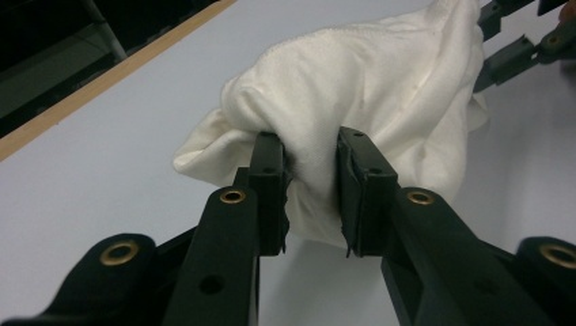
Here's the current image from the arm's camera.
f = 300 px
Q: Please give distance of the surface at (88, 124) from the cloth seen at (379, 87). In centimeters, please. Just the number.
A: 32
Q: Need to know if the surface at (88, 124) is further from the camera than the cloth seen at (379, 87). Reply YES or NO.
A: YES
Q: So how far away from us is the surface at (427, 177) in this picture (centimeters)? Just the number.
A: 11
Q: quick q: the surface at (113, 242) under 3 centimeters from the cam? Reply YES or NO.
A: NO
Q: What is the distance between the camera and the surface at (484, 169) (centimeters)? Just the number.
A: 19
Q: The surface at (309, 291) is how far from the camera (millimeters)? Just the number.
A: 157
